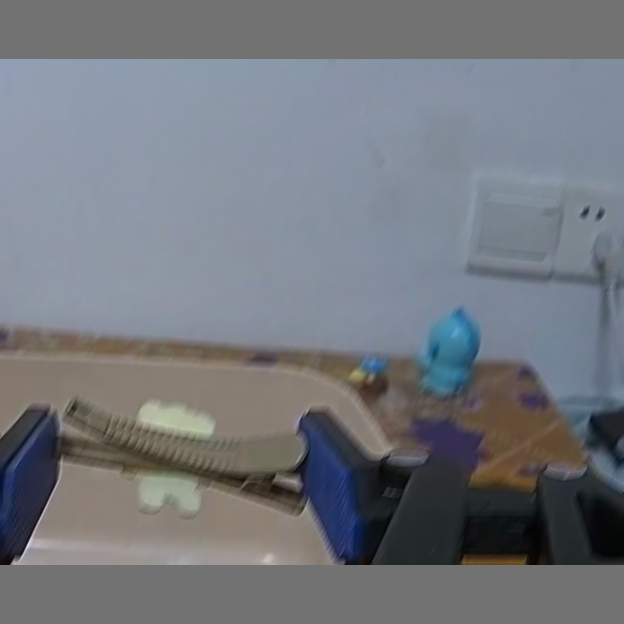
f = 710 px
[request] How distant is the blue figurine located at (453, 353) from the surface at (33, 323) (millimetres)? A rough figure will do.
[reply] 398 mm
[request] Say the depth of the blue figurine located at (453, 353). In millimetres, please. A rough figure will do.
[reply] 604 mm
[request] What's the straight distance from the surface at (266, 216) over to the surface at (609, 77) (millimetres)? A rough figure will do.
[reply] 351 mm
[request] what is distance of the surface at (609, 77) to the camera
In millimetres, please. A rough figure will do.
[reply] 609 mm
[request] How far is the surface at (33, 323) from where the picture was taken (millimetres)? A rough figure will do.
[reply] 668 mm
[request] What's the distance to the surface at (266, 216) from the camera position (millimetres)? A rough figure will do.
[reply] 642 mm
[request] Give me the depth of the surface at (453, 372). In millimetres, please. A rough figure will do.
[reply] 611 mm
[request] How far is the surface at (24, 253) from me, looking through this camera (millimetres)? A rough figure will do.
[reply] 641 mm
